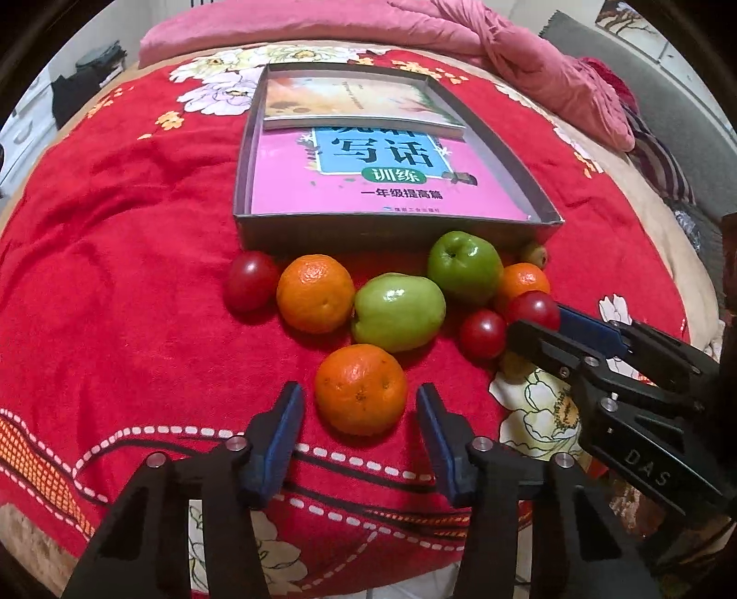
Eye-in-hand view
Input: Compared with 0.7 in, is the orange near 359,381 wider? Yes or no?
Output: Yes
Input: Relative to the orange near 359,381, where is the green apple near 400,310 along the camera's left/right, up/down and forward/back axes? Give it in inches.
Output: Right 0.7 in, up 1.1 in, forward 0.7 in
